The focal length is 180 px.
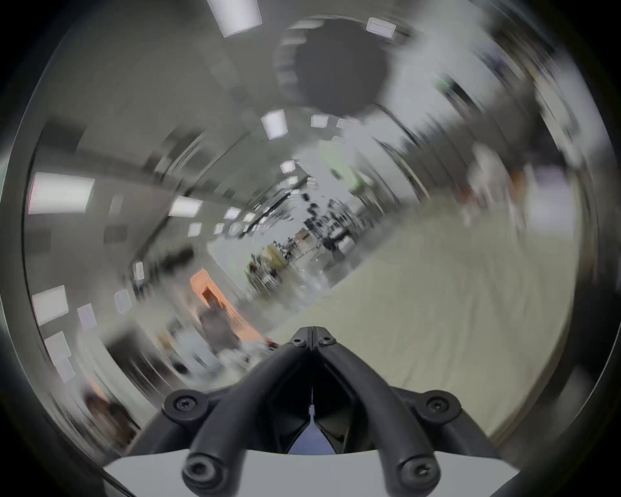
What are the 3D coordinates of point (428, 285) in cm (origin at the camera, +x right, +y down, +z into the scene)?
(42.0, 13.3, 56.6)

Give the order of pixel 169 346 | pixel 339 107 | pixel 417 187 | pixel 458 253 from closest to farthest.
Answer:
1. pixel 458 253
2. pixel 339 107
3. pixel 169 346
4. pixel 417 187

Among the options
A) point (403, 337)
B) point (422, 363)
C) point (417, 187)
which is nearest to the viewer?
point (422, 363)

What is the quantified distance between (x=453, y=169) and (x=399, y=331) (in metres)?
0.98

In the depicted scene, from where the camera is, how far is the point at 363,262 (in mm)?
1189

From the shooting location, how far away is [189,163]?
271.8 centimetres

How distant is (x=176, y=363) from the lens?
5.981ft

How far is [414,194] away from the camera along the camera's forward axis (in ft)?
9.15

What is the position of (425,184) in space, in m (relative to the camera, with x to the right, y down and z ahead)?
(0.860, -0.485, 1.149)

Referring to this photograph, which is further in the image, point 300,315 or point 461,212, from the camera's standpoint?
point 300,315

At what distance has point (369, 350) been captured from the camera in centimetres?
51.7

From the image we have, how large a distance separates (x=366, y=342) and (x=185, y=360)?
2.63 m

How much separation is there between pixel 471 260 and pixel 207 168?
432.3 cm

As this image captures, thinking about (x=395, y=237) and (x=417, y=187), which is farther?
(x=417, y=187)

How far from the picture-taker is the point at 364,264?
1.16m

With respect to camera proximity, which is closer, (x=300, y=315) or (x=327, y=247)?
(x=300, y=315)

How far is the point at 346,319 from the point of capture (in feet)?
2.54

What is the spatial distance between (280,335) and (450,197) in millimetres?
1368

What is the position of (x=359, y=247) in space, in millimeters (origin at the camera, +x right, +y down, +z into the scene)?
(882, -28, 3268)

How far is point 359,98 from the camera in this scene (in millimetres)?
1056

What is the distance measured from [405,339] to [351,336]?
0.24m

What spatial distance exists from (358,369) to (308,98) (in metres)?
1.49

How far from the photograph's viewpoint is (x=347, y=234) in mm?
4195
